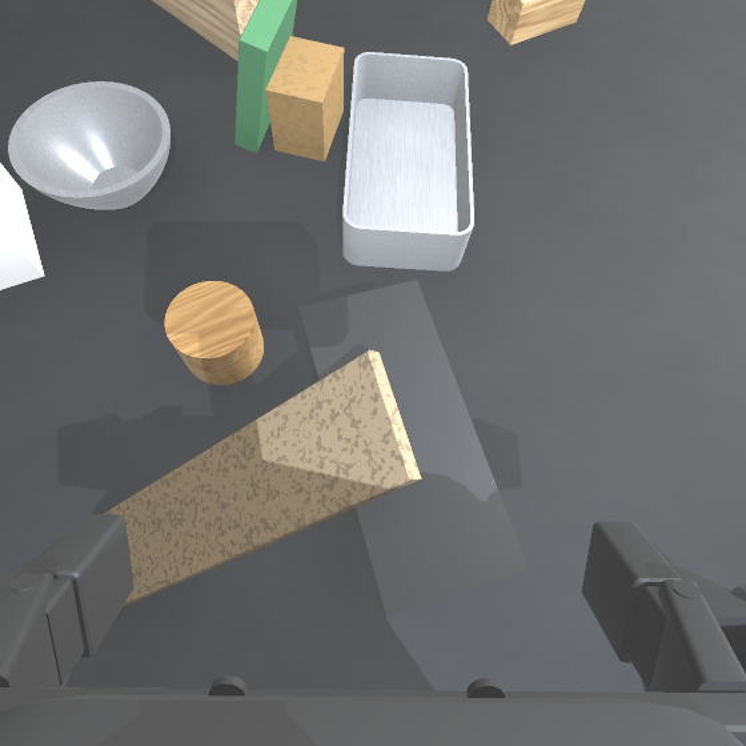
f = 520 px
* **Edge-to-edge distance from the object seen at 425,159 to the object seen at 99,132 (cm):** 10.7
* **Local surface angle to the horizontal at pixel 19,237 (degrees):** 90
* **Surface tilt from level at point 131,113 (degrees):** 62
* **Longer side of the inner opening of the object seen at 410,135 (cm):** 14.6
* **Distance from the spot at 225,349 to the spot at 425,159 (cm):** 20.8
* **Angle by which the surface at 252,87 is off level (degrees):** 90
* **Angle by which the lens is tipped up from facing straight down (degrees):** 23
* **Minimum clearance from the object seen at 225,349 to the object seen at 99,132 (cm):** 7.5
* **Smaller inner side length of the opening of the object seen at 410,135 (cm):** 7.4
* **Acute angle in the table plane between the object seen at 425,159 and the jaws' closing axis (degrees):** 88
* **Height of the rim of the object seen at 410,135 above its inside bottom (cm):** 3.5
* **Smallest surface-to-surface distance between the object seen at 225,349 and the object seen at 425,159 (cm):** 7.3
